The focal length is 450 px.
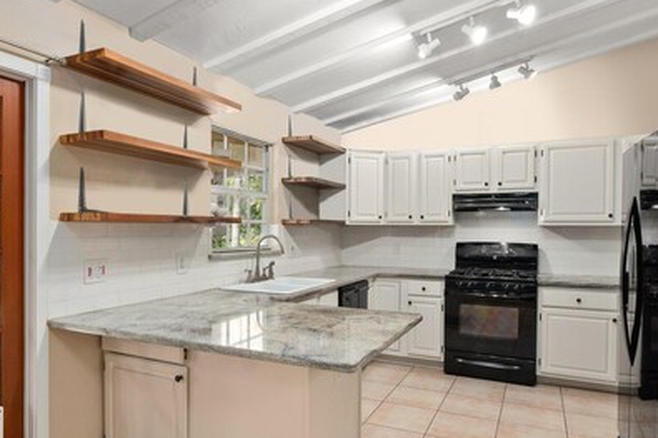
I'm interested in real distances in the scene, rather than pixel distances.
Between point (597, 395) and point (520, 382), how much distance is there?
0.58 meters

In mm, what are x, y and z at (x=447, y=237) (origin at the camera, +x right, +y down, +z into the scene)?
(1258, 202, 4903)

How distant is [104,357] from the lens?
2369 mm

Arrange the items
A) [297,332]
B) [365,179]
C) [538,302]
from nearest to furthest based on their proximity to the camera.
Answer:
[297,332] → [538,302] → [365,179]

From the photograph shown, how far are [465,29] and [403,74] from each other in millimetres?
874

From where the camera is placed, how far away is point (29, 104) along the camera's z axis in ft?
6.91

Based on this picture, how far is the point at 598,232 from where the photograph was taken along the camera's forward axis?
14.1 feet

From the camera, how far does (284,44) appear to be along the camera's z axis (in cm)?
293

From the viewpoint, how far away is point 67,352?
222cm

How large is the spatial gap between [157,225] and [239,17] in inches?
52.1

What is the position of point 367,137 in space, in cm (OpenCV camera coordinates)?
(44, -94, 531)

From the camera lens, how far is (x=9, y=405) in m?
2.03

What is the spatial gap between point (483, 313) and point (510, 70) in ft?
7.57

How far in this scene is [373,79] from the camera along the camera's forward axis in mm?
3845

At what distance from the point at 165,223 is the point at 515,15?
2.53 meters

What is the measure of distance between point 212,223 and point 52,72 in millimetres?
1318

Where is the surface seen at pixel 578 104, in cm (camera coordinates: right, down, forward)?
(237, -109, 444)

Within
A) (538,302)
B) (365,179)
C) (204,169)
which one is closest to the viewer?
(204,169)

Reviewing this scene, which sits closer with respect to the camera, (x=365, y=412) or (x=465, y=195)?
(x=365, y=412)

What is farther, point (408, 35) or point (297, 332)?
point (408, 35)

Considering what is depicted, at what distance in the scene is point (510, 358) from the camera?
3988 millimetres

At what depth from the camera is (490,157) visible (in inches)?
172

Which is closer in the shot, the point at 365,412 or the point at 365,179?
the point at 365,412
